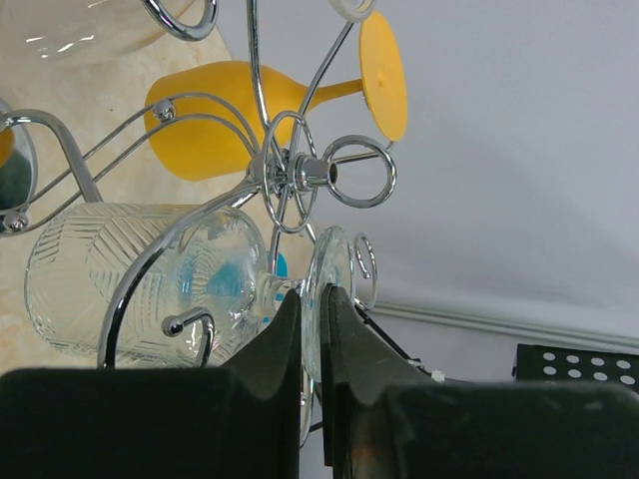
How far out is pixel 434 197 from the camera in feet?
2.584

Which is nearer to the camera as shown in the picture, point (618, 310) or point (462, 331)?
point (618, 310)

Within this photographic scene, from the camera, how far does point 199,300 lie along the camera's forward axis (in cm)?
16.1

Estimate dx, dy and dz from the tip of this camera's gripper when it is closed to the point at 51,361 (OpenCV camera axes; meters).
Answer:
(-0.276, 0.107, 0.290)

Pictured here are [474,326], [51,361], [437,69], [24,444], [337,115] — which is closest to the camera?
[24,444]

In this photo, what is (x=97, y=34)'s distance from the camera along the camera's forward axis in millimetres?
455

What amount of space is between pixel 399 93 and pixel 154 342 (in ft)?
0.683

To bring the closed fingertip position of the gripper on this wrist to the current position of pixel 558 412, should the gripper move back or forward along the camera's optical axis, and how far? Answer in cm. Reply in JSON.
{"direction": "back", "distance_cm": 11.6}

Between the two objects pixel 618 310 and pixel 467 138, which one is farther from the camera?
pixel 618 310

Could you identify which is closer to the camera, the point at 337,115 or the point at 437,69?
the point at 437,69

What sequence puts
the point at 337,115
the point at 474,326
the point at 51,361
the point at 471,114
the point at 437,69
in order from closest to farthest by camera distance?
the point at 51,361 < the point at 437,69 < the point at 471,114 < the point at 337,115 < the point at 474,326

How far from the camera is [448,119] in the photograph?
0.639m

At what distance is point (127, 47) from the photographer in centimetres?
48.9

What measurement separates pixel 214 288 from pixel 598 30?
0.532 m

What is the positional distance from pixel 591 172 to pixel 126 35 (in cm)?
65.6

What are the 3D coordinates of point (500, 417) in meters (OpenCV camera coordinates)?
(0.015, 0.015, 0.036)

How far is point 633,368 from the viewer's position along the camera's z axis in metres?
0.781

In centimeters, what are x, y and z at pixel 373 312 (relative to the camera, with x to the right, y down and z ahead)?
(15.1, 20.4, 120.3)

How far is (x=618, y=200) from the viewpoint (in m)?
0.662

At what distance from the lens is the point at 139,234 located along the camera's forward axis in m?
0.168

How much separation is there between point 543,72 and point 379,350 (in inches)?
22.39

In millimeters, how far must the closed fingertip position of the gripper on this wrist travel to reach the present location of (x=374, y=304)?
1082

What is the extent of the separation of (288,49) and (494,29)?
0.277 m

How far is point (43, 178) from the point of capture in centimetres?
41.8

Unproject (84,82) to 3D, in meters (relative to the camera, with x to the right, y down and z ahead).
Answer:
(-0.245, -0.164, 0.445)

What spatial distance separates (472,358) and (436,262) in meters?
0.280

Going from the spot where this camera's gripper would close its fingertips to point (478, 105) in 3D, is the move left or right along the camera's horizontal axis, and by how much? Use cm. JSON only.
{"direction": "right", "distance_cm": 22.4}
